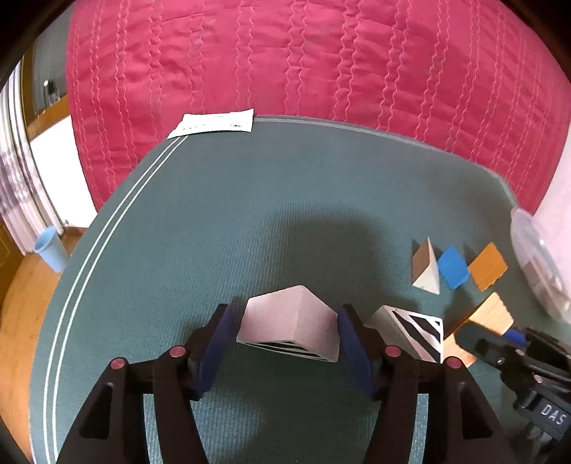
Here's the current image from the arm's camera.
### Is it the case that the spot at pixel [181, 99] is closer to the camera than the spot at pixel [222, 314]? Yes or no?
No.

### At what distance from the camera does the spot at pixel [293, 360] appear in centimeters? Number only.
11.2

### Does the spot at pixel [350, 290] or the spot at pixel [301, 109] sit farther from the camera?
spot at pixel [301, 109]

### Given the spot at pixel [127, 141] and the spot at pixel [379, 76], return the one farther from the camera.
spot at pixel [127, 141]

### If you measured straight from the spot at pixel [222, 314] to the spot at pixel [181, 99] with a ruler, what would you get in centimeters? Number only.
46.1

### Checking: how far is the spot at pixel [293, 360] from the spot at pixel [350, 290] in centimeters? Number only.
6.2

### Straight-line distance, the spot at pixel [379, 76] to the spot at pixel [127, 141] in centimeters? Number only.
58.9

